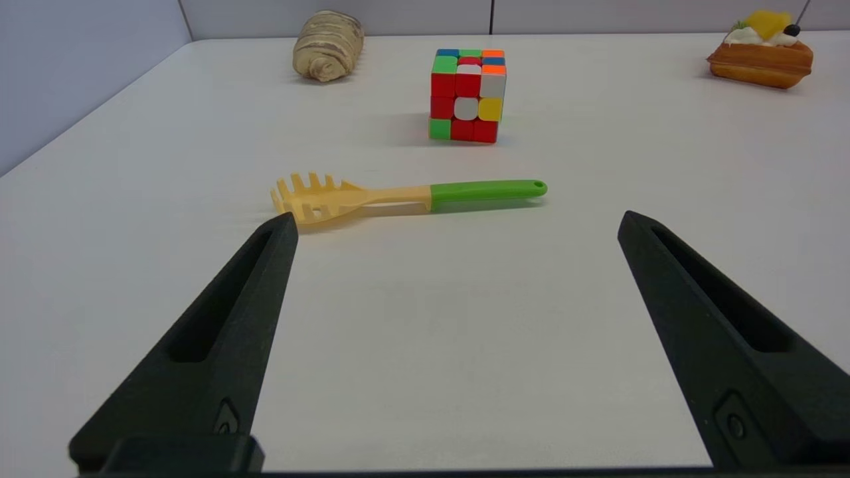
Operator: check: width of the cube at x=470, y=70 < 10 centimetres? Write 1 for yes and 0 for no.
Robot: 1
